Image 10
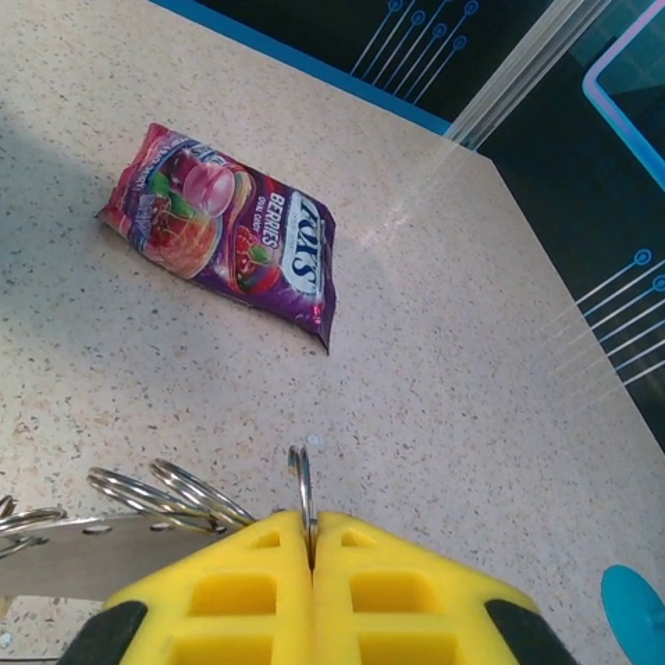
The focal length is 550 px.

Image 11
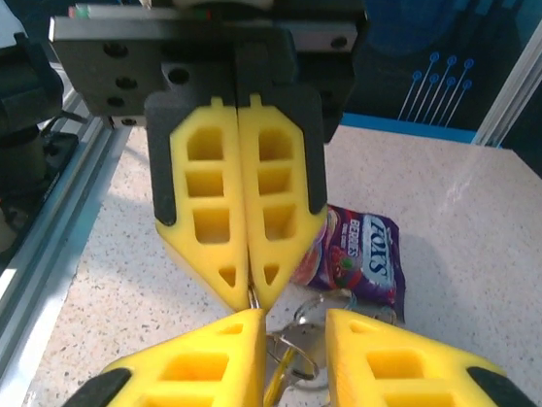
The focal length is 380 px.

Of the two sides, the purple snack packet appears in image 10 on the left.
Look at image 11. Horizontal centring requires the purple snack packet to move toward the left.
